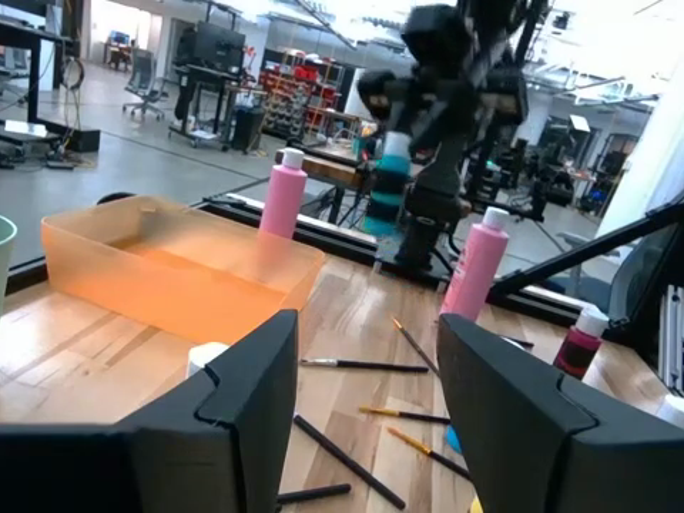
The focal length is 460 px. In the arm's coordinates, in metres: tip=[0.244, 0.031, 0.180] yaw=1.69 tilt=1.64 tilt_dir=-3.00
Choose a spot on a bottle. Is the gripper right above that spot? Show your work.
Bottle: at (395, 148)
Spot straight below the gripper: below the image
Error right in the image ≈ 0.041 m
Error up in the image ≈ 0.348 m
Image right, in the arm's axes = (cos(yaw), sin(yaw)) = (cos(1.69), sin(1.69)) = (-0.119, 0.993)
Image up, in the arm's axes = (-sin(yaw), cos(yaw)) = (-0.993, -0.119)
Move = error right × image right + error up × image up = 0.041 × (-0.119, 0.993) + 0.348 × (-0.993, -0.119) = (-0.350, -0.001) m
Target = tip + move = (0.244, 0.031) + (-0.350, -0.001) = (-0.106, 0.030) m
Distance to move = √((-0.350)² + (-0.001)²) = 0.350 m
Lined up (within 0.02 m)? 0.350 ≥ 0.02, so no
